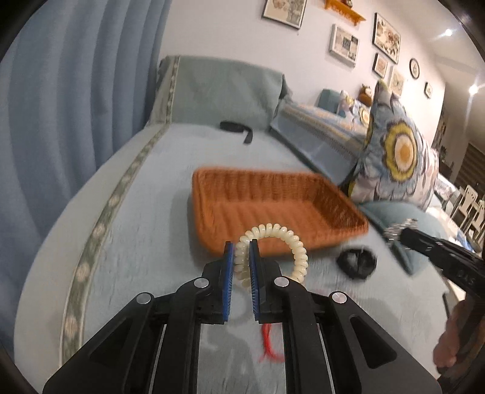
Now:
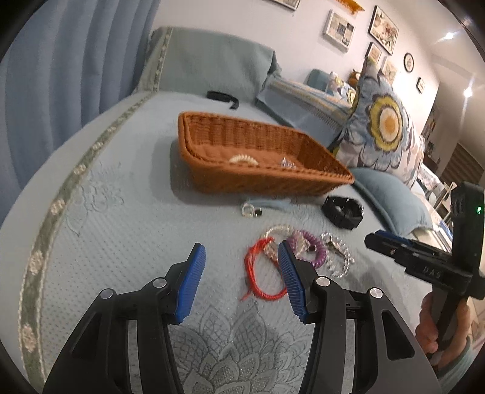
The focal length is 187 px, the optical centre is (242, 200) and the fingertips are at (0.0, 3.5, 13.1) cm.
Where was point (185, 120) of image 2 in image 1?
[199, 181]
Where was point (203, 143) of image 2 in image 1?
[220, 200]
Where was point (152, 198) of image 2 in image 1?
[174, 268]
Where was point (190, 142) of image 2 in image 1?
[206, 209]
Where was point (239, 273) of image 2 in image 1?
[256, 340]
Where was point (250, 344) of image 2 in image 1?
out of view
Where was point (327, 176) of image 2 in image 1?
[342, 234]
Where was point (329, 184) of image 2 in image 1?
[344, 239]
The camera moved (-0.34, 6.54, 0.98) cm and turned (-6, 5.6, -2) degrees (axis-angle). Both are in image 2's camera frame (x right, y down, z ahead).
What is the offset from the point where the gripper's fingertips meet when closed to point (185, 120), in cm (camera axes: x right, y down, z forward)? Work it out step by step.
Match in image 1: (199, 181)
Lens distortion: too large to triangulate
Depth by eye ≈ 26.3 cm
Right of the camera ≈ -8.9 cm
Down from the camera ≈ -12.4 cm
From the fingertips = (right, down, depth) - fingertips = (-8.9, -12.4, 26.3) - (0.0, 3.5, 13.1) = (-8.9, -15.9, 13.2) cm
If I closed now, would that point be between the fingertips? no
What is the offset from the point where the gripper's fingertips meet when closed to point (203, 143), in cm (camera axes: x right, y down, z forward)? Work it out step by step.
Match in image 1: (220, 200)
Lens distortion: small
Corrected for the turn = (220, 200) rotated by (6, -5.6, 2) degrees = (201, 179)
Shift in y = 179 - 143 = 36 px
Pixels from centre = 179 - 200 = -21 px
Depth = (focal length * move down - pixels from centre * move ahead) / shift = (187 * 6.54 - (-21) * 0.98) / 36 = (1222.98 - (-20.58)) / 36 = 1243.56 / 36 = 34.5 cm
Right of the camera ≈ -7.5 cm
Down from the camera ≈ -11.0 cm
From the fingertips = (right, down, depth) - fingertips = (-7.5, -11.0, 34.5) - (0.0, 3.5, 13.1) = (-7.5, -14.5, 21.4) cm
If I closed now, would that point be between the fingertips? no
